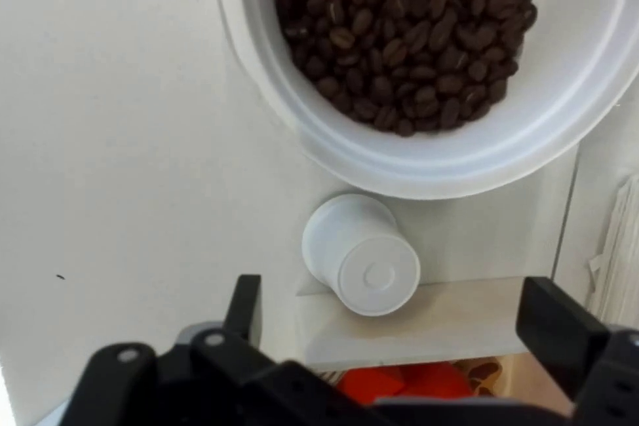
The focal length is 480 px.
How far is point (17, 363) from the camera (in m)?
0.250
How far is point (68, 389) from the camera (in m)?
0.259
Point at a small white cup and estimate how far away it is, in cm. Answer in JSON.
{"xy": [360, 256], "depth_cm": 19.7}
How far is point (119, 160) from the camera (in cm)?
21.9
